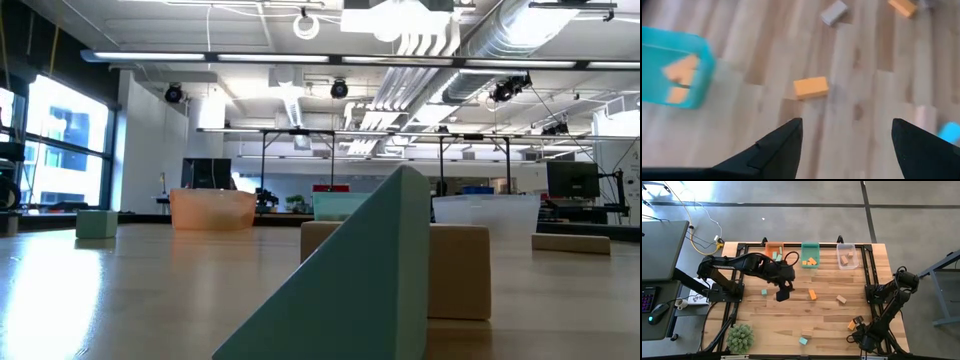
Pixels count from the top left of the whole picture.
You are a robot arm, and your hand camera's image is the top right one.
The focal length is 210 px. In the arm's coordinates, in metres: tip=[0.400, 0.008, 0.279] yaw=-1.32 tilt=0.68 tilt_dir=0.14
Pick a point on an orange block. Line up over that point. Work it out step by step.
Orange block: at (811, 88)
Where the gripper would land: (825, 153)
Gap right in the picture ≈ -0.027 m
Gap up in the picture ≈ 0.115 m
Picture right, in the arm's axes = (cos(yaw), sin(yaw)) = (cos(-1.32), sin(-1.32)) = (0.248, -0.969)
Picture up, in the arm's axes = (-sin(yaw), cos(yaw)) = (0.969, 0.248)
Move = gap right × picture right + gap up × picture up = -0.027 × (0.248, -0.969) + 0.115 × (0.969, 0.248) = (0.105, 0.055) m
Target = tip + move = (0.400, 0.008) + (0.105, 0.055) = (0.505, 0.063) m
Distance to move = √(0.105² + 0.055²) = 0.119 m
Lined up already (within 0.02 m)? 0.119 ≥ 0.02, so no
